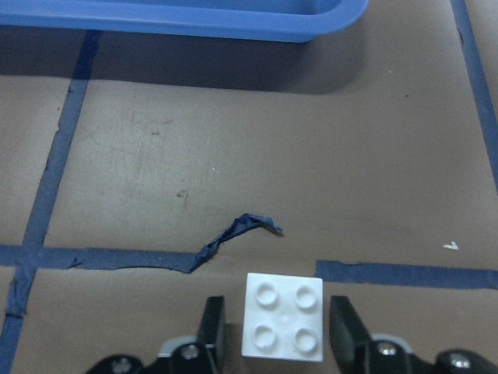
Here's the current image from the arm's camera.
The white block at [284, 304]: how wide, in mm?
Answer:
Something like 32 mm.
